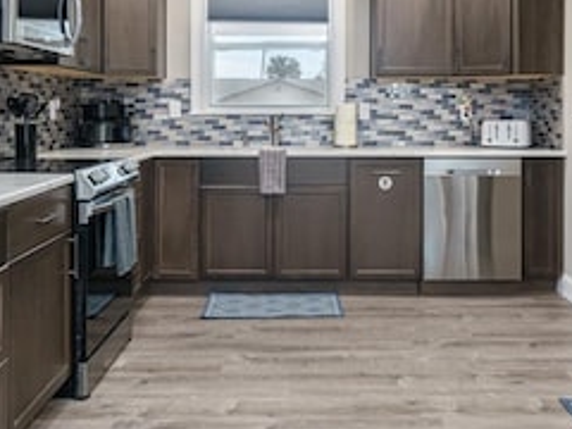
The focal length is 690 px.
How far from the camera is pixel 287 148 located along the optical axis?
4428mm

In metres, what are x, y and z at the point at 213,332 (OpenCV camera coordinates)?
(-0.37, 0.59, 3.71)

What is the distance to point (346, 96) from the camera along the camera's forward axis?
479 centimetres

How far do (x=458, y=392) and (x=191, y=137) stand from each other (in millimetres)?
2692

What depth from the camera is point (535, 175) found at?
14.0ft

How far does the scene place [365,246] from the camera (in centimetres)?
436

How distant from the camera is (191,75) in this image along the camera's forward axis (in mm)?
4782

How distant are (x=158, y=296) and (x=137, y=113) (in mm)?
1317

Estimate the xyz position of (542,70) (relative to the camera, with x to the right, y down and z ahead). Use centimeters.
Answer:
(160, -91, 418)

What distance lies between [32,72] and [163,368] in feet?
6.49

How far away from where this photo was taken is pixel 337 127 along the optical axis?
4.70 m

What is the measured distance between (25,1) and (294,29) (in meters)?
2.32

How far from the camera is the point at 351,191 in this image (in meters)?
4.31

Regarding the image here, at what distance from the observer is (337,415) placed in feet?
8.84

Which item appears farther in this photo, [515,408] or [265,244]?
[265,244]

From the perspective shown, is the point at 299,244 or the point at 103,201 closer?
the point at 103,201

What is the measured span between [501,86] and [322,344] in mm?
2399

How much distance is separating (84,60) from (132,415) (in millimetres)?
2047

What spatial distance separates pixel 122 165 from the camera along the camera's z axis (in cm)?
334

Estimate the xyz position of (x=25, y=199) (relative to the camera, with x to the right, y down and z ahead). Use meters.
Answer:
(-0.85, -0.06, 2.27)
